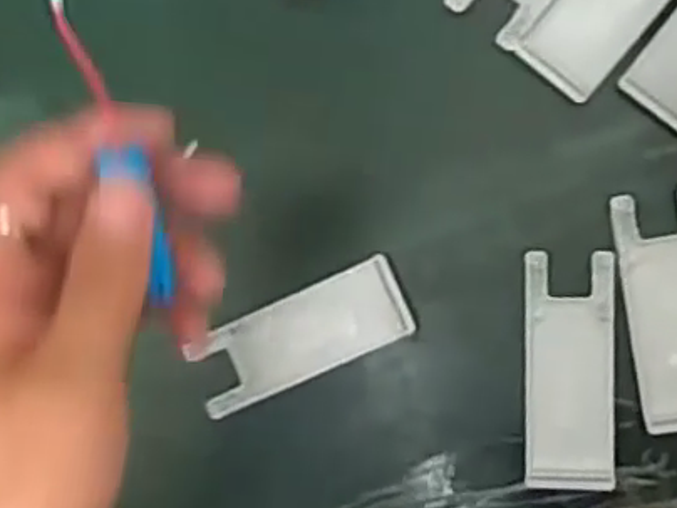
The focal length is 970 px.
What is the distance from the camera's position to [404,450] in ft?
1.52

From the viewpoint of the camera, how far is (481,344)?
0.45 metres

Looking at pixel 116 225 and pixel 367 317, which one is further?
pixel 367 317

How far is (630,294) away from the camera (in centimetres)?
43.0

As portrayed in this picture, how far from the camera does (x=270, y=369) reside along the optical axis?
0.46 m

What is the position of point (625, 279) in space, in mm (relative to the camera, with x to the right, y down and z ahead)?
(129, 11, 429)

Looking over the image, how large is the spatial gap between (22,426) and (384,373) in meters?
0.24

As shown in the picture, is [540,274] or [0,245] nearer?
[0,245]

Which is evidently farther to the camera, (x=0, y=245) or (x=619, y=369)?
(x=619, y=369)

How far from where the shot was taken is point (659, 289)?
16.84 inches

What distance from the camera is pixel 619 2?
431 mm

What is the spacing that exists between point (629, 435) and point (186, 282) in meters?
0.23

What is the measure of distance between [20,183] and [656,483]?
30.2 centimetres

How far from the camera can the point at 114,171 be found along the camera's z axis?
27.8cm

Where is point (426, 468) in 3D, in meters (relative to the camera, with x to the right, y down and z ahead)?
(0.042, 0.102, 0.458)

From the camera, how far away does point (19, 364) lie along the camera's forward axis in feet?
0.86

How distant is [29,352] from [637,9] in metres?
0.30

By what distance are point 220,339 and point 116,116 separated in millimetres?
195

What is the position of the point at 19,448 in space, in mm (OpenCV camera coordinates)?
(-84, 51, 258)

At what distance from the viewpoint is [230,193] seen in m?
0.30

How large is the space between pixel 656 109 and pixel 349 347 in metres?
0.17
